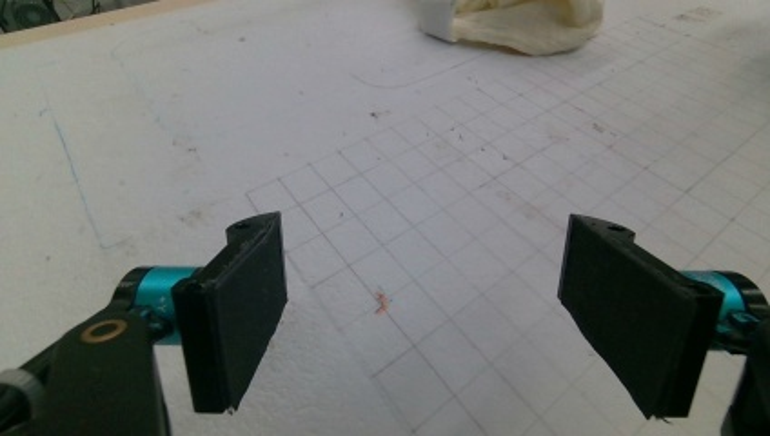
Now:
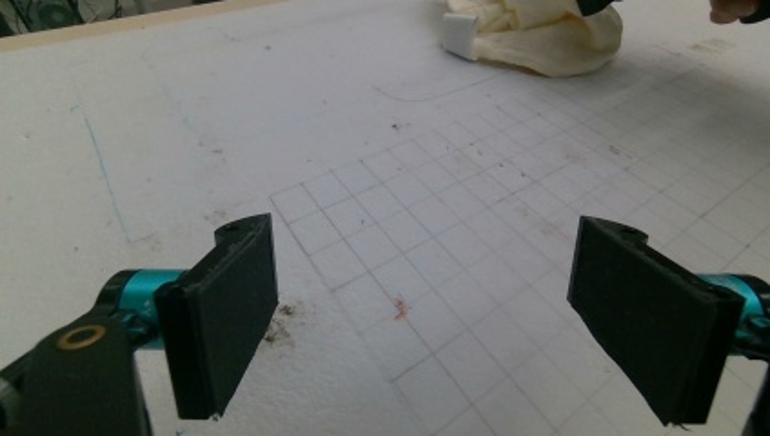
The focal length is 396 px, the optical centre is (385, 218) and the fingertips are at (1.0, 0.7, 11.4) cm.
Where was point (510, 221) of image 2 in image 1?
[492, 206]
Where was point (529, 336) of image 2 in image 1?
[512, 323]
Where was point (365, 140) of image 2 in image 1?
[343, 131]
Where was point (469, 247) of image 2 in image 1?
[450, 235]
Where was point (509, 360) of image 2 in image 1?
[492, 349]
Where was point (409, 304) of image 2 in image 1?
[390, 296]
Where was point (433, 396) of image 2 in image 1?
[415, 390]
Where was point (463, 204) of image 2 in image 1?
[444, 191]
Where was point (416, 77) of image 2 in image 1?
[395, 62]
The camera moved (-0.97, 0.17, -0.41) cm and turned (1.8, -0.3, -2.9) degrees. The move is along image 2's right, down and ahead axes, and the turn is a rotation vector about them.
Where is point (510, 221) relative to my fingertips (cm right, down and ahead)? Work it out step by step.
Match in image 1: (492, 206)
Lens distortion: small
Without the rotation = (492, 206) rotated by (-1.8, 0.3, 2.9) degrees = (494, 224)
Parallax in x = 494 - 510 = -16 px
Pixels from centre = 494 - 385 = 109 px
Depth = (focal length * move right - pixels from centre * move ahead) / parallax = (396 * (-0.97) - 109 * (-0.41)) / (-16) = (-384.12 - (-44.69)) / (-16) = -339.43 / (-16) = 21.2 cm
Right of the camera = (x - centre x) * depth / focal length = (510 - 385) * 21.2 / 396 = 6.7 cm
Down from the camera = (y - centre y) * depth / focal length = (221 - 218) * 21.2 / 396 = 0.2 cm
Offset = (right, down, depth) - fingertips = (6.7, 0.2, 21.2) - (1.0, 0.7, 11.4) = (5.7, -0.5, 9.8) cm
If I closed now, would that point be between the fingertips? no
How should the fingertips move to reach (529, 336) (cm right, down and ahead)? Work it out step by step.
Match in image 1: (512, 323)
Lens distortion: small
Without the rotation = (512, 323) rotated by (-1.8, 0.3, 2.9) degrees = (510, 343)
Parallax in x = 510 - 529 = -19 px
Pixels from centre = 510 - 385 = 125 px
Depth = (focal length * move right - pixels from centre * move ahead) / parallax = (396 * (-0.97) - 125 * (-0.41)) / (-19) = (-384.12 - (-51.25)) / (-19) = -332.87 / (-19) = 17.5 cm
Right of the camera = (x - centre x) * depth / focal length = (529 - 385) * 17.5 / 396 = 6.4 cm
Down from the camera = (y - centre y) * depth / focal length = (336 - 218) * 17.5 / 396 = 5.2 cm
Offset = (right, down, depth) - fingertips = (6.4, 5.2, 17.5) - (1.0, 0.7, 11.4) = (5.4, 4.5, 6.1) cm
If I closed now, would that point be between the fingertips? no
